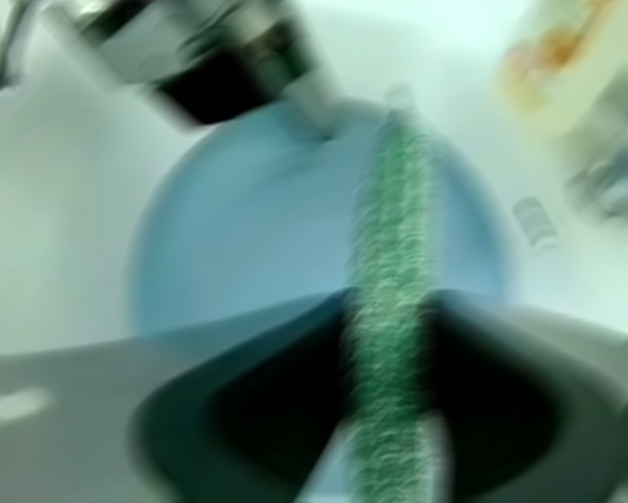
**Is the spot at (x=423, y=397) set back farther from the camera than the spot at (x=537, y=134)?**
No.

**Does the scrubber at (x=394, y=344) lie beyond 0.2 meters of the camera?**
No.

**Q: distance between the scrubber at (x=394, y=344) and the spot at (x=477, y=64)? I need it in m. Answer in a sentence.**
The scrubber at (x=394, y=344) and the spot at (x=477, y=64) are 0.364 meters apart.

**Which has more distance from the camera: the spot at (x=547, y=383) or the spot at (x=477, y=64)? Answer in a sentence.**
Of the spot at (x=477, y=64) and the spot at (x=547, y=383), the one farther from the camera is the spot at (x=477, y=64).

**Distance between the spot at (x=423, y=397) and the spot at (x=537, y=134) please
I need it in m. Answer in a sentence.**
The distance from the spot at (x=423, y=397) to the spot at (x=537, y=134) is 0.286 meters.

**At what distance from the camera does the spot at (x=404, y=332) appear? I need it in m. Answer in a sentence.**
The z-distance from the camera to the spot at (x=404, y=332) is 0.104 meters.

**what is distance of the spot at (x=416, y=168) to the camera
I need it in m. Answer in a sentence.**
The camera sees the spot at (x=416, y=168) at a depth of 0.101 meters.

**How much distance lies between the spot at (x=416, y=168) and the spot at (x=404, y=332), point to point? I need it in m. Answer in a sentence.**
The segment joining the spot at (x=416, y=168) and the spot at (x=404, y=332) has a length of 0.046 meters.

